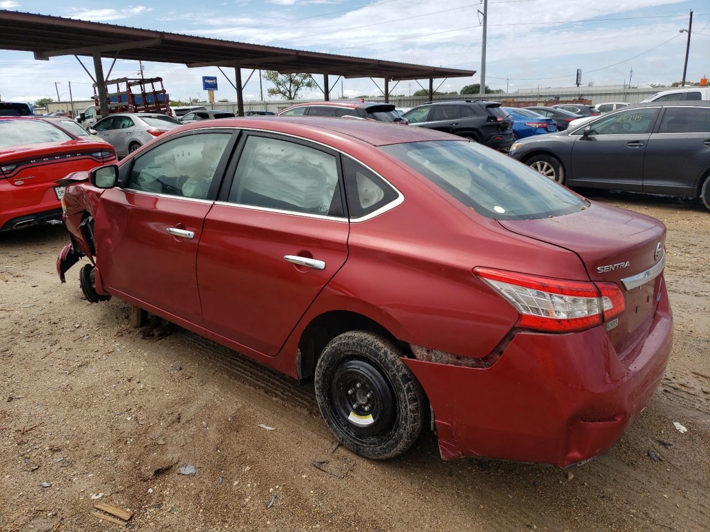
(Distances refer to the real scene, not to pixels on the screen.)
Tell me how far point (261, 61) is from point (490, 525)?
20.4 meters

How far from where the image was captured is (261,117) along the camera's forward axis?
121 inches

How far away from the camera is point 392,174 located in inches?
91.7

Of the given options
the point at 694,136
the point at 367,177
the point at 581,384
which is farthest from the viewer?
the point at 694,136

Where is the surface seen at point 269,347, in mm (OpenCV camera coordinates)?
(-459, 438, 2734)

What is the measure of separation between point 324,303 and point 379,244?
40cm

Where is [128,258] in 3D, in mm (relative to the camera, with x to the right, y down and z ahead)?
(-1552, -51, 3504)

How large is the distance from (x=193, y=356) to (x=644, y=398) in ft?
9.14

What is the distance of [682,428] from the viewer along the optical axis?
2746mm

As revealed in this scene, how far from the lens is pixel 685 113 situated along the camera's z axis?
7.73m

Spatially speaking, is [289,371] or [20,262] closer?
[289,371]

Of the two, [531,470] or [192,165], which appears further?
[192,165]

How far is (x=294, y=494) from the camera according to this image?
7.59ft

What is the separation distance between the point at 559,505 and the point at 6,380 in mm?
3336

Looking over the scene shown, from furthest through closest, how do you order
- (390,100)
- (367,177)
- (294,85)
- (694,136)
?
(294,85)
(390,100)
(694,136)
(367,177)

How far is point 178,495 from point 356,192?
5.29ft

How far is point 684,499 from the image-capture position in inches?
88.8

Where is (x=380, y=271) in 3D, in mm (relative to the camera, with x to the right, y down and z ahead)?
(111, 25, 2188)

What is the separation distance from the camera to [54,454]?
258 centimetres

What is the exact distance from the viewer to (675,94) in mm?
13945

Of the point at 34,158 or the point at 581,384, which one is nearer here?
the point at 581,384

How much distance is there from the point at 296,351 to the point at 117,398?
1287 mm

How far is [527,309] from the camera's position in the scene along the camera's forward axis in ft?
6.03
